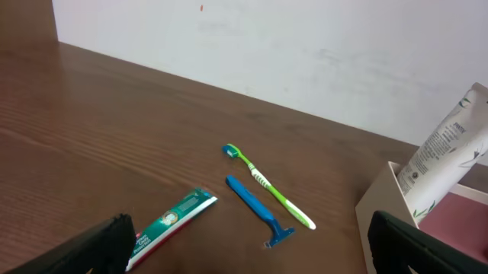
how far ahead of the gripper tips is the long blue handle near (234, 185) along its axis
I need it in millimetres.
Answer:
202 millimetres
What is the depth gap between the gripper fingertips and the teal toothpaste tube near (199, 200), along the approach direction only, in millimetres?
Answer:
162 millimetres
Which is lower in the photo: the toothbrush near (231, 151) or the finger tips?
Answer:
The finger tips
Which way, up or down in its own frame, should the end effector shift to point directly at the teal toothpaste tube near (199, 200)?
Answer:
Down
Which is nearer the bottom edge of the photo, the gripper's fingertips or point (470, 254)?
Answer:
Point (470, 254)
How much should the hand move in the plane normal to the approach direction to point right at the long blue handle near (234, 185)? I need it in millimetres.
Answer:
16 millimetres left, then 133 millimetres down
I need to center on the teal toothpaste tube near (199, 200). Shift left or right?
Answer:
Left
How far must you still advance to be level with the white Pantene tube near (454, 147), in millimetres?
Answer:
153 millimetres
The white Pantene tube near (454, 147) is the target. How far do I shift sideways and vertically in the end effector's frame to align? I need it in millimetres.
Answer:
217 millimetres right, then 48 millimetres down
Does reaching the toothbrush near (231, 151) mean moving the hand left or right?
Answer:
Left
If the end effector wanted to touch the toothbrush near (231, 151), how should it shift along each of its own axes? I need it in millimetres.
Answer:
24 millimetres left, then 122 millimetres down, then 277 millimetres forward
